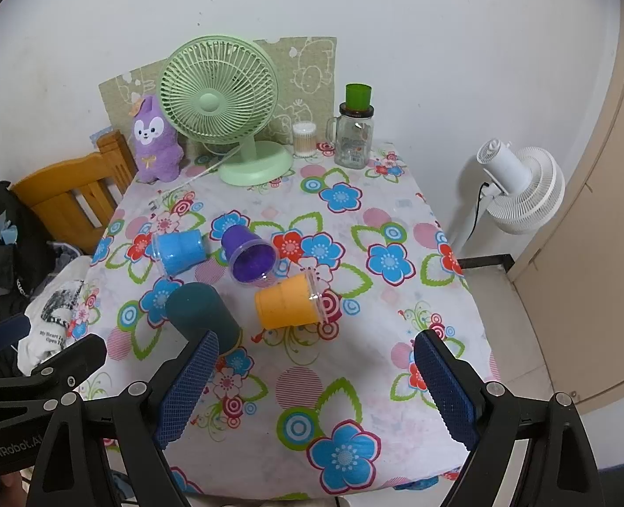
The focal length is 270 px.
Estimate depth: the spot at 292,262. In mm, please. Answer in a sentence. That's 424 mm.
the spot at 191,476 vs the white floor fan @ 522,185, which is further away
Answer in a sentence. The white floor fan @ 522,185 is the more distant one.
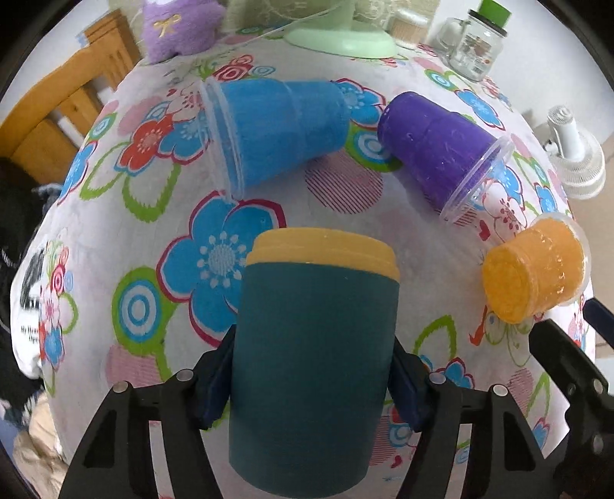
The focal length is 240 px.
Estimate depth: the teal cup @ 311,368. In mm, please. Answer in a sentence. That's 68 mm.
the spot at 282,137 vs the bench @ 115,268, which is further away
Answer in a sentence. The bench @ 115,268 is the more distant one.
